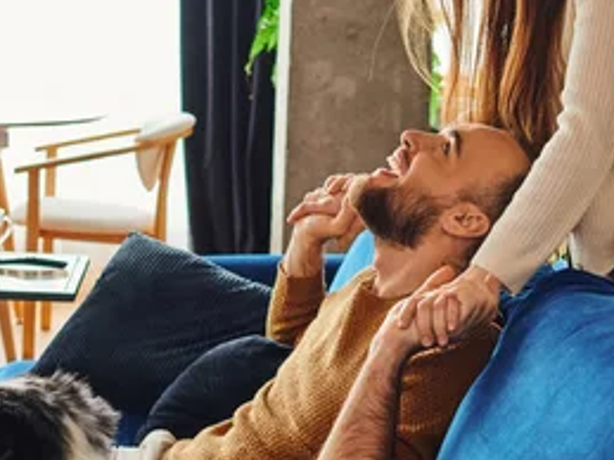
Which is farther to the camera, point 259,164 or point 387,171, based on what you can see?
point 259,164

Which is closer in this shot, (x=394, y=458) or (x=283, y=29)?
(x=394, y=458)

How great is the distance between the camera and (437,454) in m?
2.03

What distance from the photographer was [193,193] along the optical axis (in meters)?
6.11

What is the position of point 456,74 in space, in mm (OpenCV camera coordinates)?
(232, -241, 2408)

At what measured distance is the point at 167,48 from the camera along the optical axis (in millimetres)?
6128

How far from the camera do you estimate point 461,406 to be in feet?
6.50

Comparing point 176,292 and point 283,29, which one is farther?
point 283,29

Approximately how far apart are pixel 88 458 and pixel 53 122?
3.17 m

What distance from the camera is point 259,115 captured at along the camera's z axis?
19.6 ft

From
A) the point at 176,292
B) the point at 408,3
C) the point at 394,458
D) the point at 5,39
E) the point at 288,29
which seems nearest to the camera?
the point at 394,458

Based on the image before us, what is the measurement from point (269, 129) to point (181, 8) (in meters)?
0.57

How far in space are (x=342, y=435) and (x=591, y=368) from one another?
37 cm

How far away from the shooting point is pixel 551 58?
221cm

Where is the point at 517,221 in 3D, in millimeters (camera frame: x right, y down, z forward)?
(266, -10, 1953)

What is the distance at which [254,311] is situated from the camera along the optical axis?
312cm

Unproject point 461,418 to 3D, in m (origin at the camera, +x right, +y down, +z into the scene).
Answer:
(0.19, 0.23, 1.93)

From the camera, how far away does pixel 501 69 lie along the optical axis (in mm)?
2288

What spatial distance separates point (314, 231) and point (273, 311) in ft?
0.78

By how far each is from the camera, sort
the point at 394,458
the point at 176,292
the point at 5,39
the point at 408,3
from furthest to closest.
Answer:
the point at 5,39
the point at 176,292
the point at 408,3
the point at 394,458

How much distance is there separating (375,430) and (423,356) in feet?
0.51

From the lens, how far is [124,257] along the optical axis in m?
3.28

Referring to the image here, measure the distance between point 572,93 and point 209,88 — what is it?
4.02 metres
